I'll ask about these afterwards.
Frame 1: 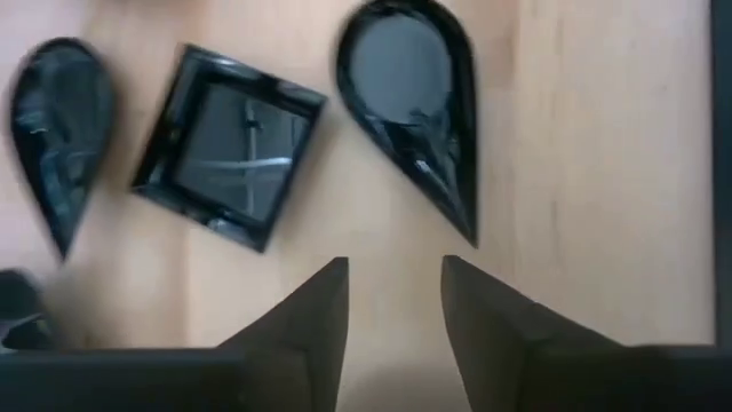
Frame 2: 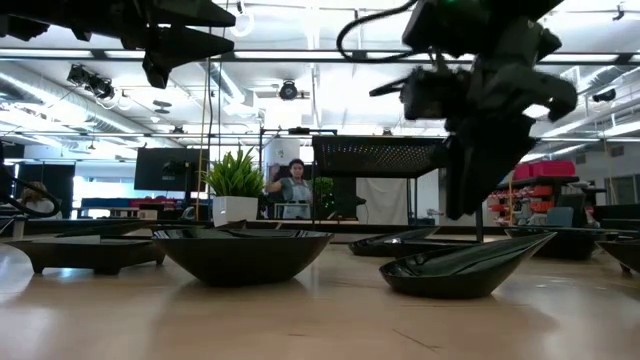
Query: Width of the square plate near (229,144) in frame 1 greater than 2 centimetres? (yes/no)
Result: yes
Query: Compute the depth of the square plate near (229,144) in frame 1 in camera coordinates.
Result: The camera is 14.9 centimetres from the square plate near (229,144) in frame 1.
